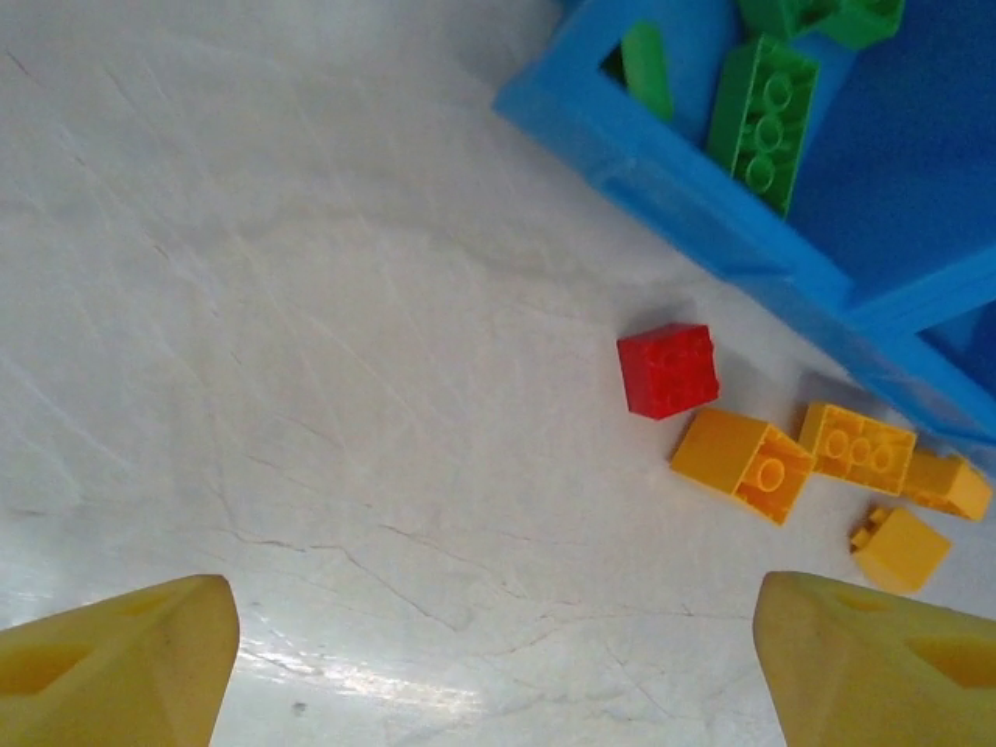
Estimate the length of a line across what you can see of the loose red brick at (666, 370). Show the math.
True span ~ 3.6 cm
Endpoints: (623, 379), (714, 362)
Span in the image = sqrt((714 - 623)**2 + (379 - 362)**2) = 93 px
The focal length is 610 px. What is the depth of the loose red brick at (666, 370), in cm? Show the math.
Depth = focal length * true span / span in the image = 610 * 3.6 / 93 = 23.6 cm
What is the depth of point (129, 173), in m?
0.181
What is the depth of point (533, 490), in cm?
24.4
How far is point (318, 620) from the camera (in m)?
0.218
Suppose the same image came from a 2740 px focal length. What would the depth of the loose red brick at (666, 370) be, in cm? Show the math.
Depth = focal length * true span / span in the image = 2740 * 3.6 / 93 = 106.1 cm
